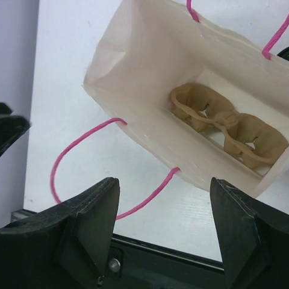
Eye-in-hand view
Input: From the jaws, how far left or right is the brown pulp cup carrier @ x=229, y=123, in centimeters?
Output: 11.1 cm right or so.
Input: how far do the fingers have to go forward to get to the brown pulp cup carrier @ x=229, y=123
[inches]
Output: About 7.8 in, forward only.
